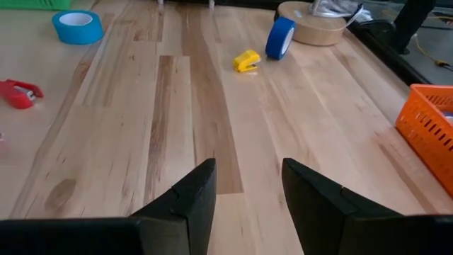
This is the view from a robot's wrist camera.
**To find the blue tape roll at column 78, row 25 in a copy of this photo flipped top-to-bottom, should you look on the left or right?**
Left

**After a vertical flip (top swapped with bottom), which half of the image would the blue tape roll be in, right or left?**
Left

